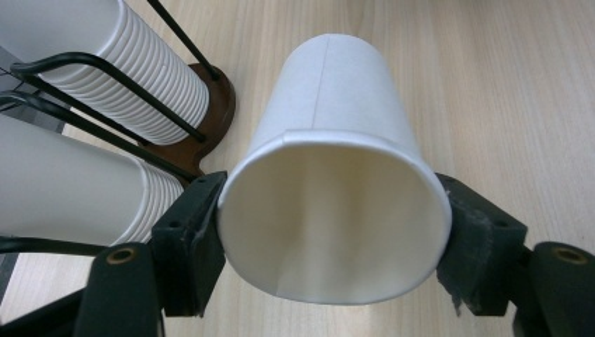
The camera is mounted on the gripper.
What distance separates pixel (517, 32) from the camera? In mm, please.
222 millimeters, roughly.
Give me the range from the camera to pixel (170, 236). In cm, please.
Looks like 6.5 centimeters.
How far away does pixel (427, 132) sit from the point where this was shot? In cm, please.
Around 21.6 centimeters.
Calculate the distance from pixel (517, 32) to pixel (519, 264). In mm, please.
Close to 228 millimeters.
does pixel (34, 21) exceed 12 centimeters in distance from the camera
Yep.
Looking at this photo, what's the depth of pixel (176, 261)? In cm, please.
It's roughly 6.7 centimeters from the lens.
